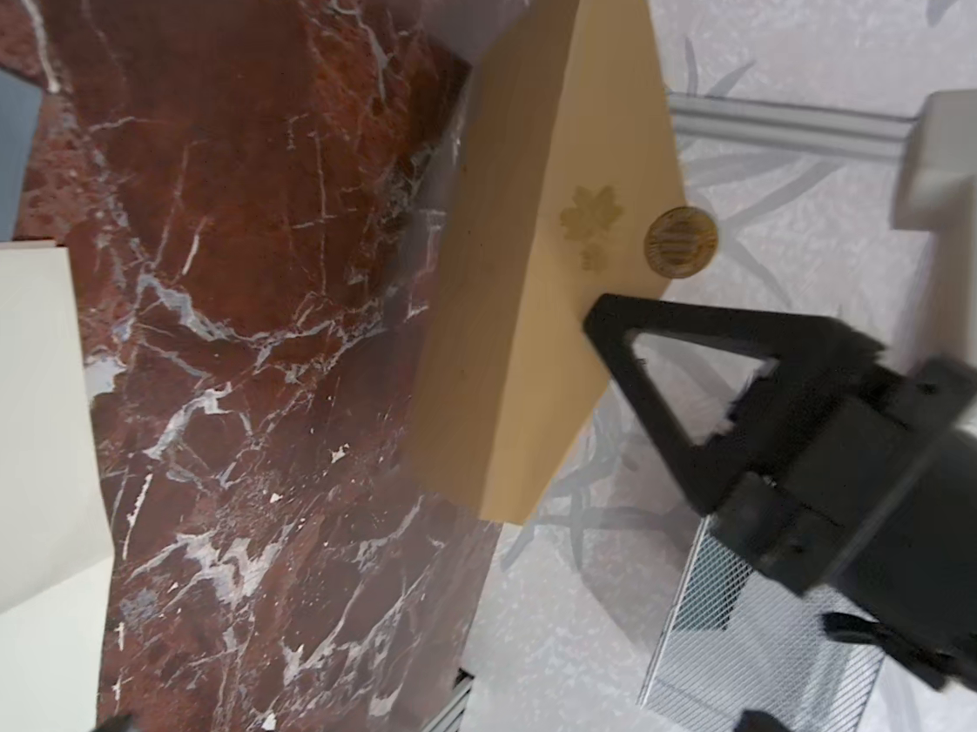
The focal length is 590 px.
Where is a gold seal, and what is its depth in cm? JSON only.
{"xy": [680, 243], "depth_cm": 21.2}
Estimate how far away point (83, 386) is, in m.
0.183
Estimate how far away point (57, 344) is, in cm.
17.2
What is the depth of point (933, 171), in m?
0.166
